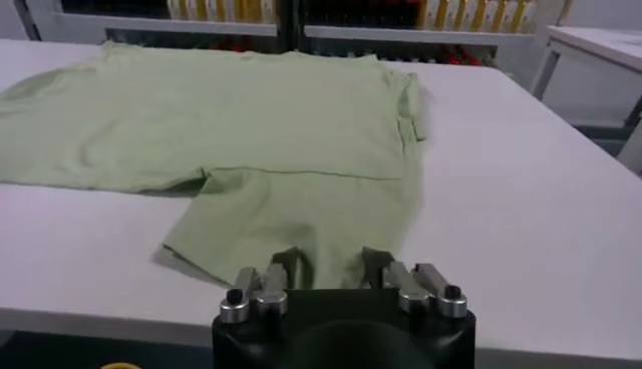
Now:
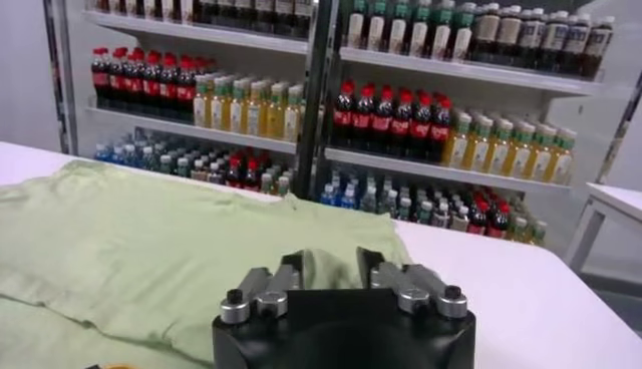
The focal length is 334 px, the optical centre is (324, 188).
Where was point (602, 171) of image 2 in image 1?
[562, 13]
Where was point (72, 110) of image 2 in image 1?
[38, 17]
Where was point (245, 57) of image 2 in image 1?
out of view
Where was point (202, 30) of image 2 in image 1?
out of view
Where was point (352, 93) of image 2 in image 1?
out of view
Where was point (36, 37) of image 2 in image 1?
out of view
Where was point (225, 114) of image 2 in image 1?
[200, 3]
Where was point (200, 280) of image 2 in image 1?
[236, 99]
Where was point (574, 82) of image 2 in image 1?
out of view
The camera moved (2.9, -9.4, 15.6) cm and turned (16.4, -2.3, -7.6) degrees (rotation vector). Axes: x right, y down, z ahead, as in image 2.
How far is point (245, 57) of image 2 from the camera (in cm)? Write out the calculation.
In image 1: out of view, so can't triangulate
Depth ≈ 150.0 cm
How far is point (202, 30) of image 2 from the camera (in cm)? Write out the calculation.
In image 1: out of view, so can't triangulate
Depth ≈ 118.5 cm
